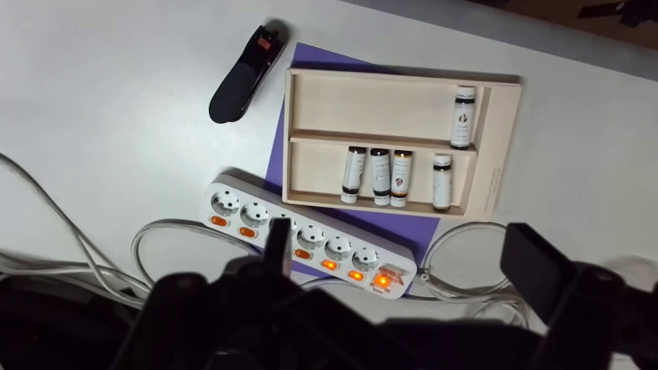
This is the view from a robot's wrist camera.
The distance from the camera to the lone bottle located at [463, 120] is 497mm.
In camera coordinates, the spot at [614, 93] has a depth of 508mm.
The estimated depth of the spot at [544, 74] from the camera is 501mm.
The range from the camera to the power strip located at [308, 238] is 564mm.
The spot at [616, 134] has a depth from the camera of 527mm.
